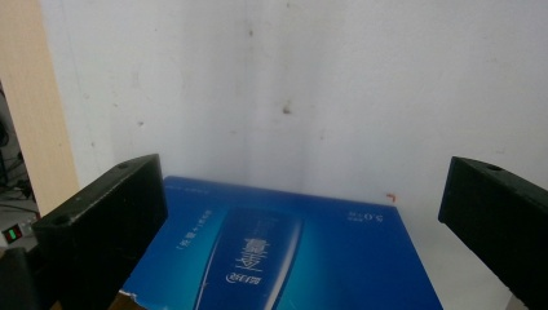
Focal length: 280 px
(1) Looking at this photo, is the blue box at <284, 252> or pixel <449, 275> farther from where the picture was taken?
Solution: Pixel <449, 275>.
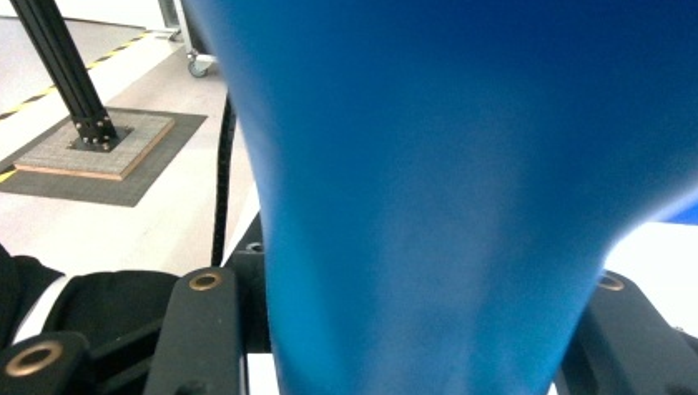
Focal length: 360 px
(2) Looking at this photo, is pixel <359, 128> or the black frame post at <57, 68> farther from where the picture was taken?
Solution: The black frame post at <57, 68>.
